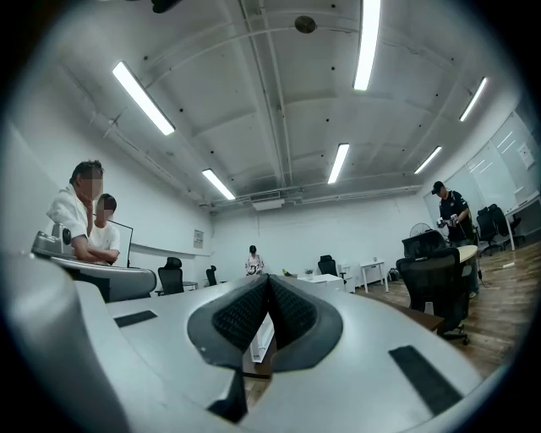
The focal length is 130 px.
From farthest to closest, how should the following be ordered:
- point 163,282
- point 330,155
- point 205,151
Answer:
1. point 330,155
2. point 205,151
3. point 163,282

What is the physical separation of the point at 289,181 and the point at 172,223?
3740 millimetres

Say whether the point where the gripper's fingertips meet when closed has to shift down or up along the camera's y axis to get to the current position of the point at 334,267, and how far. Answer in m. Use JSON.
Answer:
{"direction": "down", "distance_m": 1.410}

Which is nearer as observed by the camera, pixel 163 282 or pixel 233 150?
pixel 163 282

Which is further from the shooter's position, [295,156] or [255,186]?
[255,186]

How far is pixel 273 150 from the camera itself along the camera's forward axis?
8.870 ft

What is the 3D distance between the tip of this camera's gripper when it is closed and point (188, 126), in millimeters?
2900

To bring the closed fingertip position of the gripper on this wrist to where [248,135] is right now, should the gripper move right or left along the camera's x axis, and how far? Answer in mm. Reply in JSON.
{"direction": "left", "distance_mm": 457}

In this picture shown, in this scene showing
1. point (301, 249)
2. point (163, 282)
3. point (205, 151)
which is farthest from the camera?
point (301, 249)

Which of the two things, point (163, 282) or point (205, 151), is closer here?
point (163, 282)

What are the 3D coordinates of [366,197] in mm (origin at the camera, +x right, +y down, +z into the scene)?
(3347, -597, 3825)

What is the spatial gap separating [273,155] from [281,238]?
2508 mm

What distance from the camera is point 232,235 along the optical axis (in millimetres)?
4478

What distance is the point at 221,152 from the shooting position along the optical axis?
2697 millimetres

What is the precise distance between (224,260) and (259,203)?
2369mm

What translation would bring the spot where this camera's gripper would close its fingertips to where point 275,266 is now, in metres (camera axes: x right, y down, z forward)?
(0.157, 1.579, 3.714)

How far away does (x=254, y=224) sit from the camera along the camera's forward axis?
175.07 inches

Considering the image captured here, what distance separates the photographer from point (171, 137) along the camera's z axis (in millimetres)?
1940

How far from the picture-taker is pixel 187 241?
134.33 inches

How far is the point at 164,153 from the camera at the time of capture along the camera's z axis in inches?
87.24

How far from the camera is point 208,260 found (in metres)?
4.249

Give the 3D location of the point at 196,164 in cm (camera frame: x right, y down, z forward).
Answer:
(-180.4, -122.6, 275.9)

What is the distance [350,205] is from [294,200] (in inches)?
76.89

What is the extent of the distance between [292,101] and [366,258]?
4.439 meters

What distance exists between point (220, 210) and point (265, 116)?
3.879 meters

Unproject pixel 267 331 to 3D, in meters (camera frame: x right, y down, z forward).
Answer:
(-0.015, 0.625, 0.545)

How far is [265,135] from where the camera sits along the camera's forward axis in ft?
7.707
